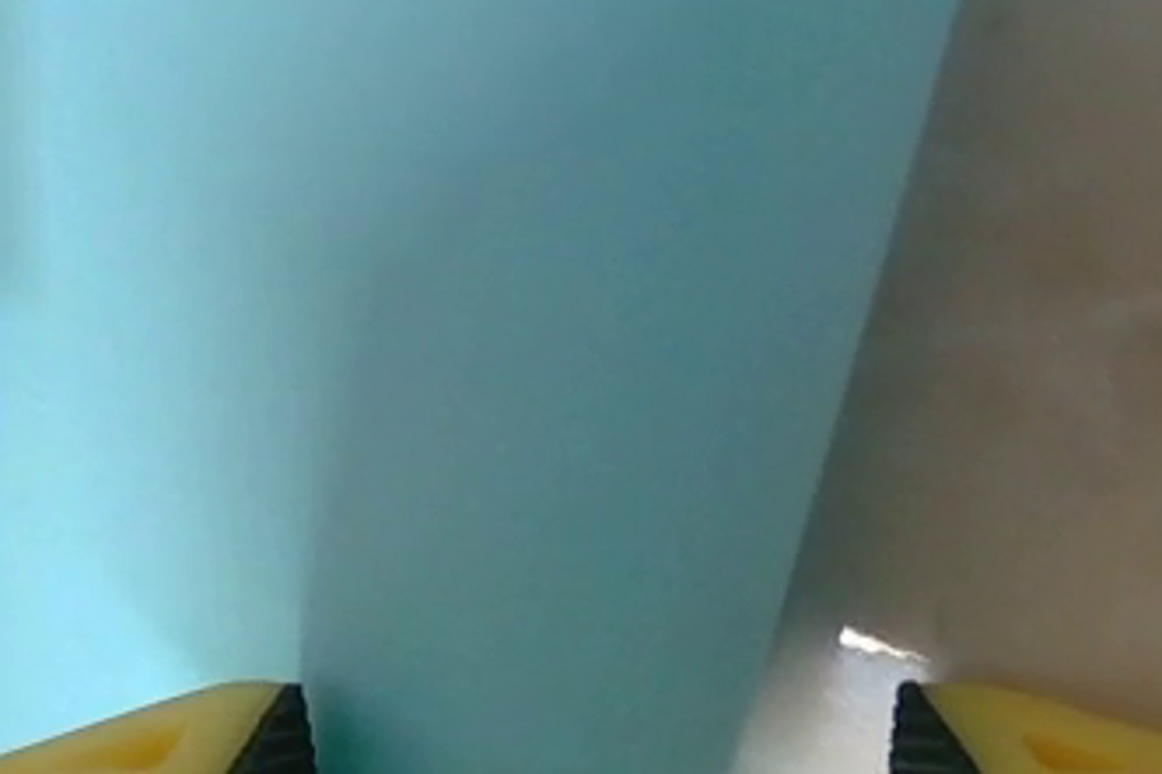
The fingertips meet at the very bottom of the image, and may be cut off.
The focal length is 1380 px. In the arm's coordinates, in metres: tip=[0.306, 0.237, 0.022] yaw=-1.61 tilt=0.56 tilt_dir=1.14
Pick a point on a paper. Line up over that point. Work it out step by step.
Paper: at (526, 75)
Spot straight below the gripper: (685, 662)
Offset right in the image ≈ -0.013 m
Offset up in the image ≈ 0.045 m
Image right, in the arm's axes = (cos(yaw), sin(yaw)) = (cos(-1.61), sin(-1.61)) = (-0.039, -0.999)
Image up, in the arm's axes = (-sin(yaw), cos(yaw)) = (0.999, -0.039)
Move = offset right × image right + offset up × image up = -0.013 × (-0.039, -0.999) + 0.045 × (0.999, -0.039) = (0.045, 0.011) m
New position = tip + move = (0.306, 0.237) + (0.045, 0.011) = (0.351, 0.248) m
Length of the move = √(0.045² + 0.011²) = 0.046 m
Lined up before moving (within 0.02 m)? 0.046 ≥ 0.02, so no
